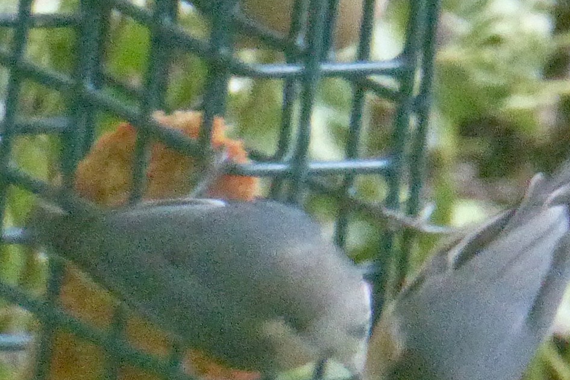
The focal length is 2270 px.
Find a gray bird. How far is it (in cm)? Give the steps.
Location: (225, 276)
Edge pixels: (31, 218), (369, 320)
Apparent size = √((369 - 31)² + (320 - 218)²) = 353 px
True size ≈ 8.6 cm
Depth = focal length × true size / apparent size = 2270 × 8.6 / 353 = 55.3 cm
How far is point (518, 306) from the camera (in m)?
0.614
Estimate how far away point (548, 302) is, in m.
0.620
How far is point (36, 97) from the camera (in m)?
0.715
